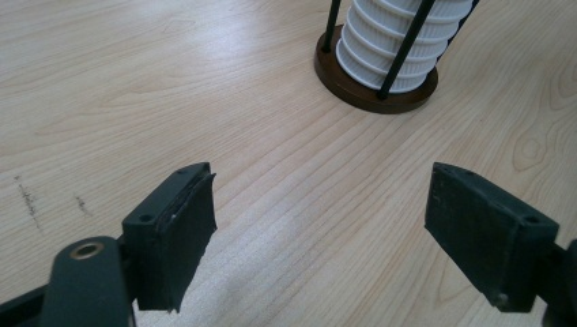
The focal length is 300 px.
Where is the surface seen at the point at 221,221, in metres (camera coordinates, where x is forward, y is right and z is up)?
(0.169, -0.039, -0.033)

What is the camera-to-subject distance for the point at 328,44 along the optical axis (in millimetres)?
243

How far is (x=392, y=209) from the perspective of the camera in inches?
7.40

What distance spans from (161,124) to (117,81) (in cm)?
5.5

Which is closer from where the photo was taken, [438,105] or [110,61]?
[110,61]

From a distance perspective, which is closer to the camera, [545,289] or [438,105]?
[545,289]

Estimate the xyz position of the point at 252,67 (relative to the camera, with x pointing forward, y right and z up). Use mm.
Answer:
(243, -30, 79)

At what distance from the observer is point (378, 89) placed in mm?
227

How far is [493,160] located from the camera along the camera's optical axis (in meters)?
0.222

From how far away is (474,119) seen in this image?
0.802 ft

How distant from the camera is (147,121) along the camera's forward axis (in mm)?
200

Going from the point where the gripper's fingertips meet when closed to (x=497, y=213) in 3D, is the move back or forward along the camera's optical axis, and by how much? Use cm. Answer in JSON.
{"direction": "back", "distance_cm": 4.4}

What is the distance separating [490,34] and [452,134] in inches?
7.01

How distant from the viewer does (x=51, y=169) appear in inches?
6.78

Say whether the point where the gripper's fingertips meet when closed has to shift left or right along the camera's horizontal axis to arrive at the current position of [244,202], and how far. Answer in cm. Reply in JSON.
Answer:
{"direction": "left", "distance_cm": 3.6}

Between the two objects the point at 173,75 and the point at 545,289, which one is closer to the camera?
the point at 545,289

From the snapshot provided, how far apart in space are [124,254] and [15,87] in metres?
0.215

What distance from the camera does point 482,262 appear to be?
0.245 ft

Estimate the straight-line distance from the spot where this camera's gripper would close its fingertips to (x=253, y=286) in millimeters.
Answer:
73

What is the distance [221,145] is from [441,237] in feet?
0.477

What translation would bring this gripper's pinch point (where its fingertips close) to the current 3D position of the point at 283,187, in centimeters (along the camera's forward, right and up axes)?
(7.3, -1.3, -0.7)

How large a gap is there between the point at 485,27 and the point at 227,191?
1.131 ft

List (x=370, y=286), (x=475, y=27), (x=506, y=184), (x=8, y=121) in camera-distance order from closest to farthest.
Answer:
(x=370, y=286) → (x=8, y=121) → (x=506, y=184) → (x=475, y=27)

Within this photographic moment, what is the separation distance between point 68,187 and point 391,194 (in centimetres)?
19.5

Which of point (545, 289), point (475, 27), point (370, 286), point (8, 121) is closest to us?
point (545, 289)

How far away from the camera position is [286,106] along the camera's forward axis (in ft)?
0.734

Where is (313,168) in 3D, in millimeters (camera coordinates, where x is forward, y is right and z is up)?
(197, 16, -3)
